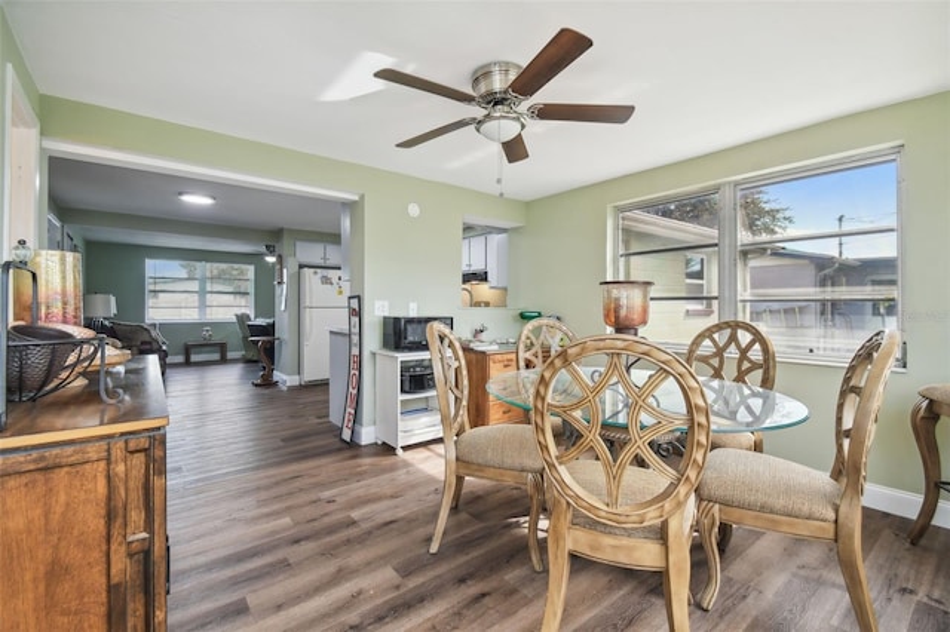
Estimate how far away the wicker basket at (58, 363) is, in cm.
111.4
